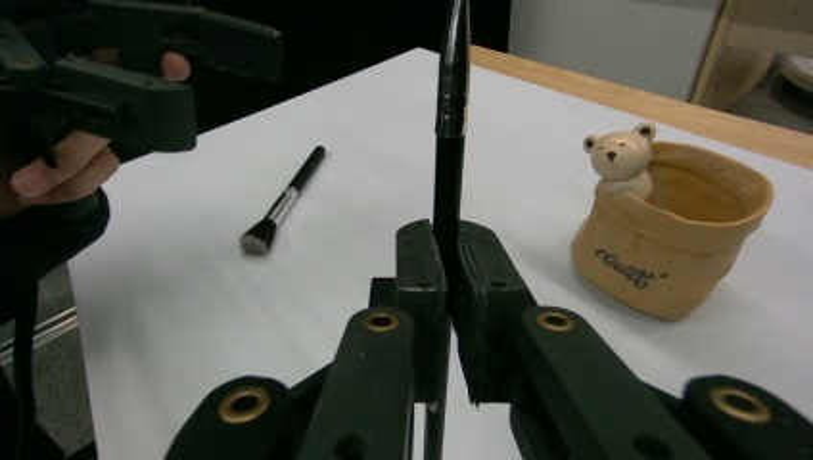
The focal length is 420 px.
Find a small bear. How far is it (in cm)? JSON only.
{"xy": [620, 150], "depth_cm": 20.4}
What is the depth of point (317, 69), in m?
1.233
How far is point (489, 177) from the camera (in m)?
0.366
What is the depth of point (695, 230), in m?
0.195
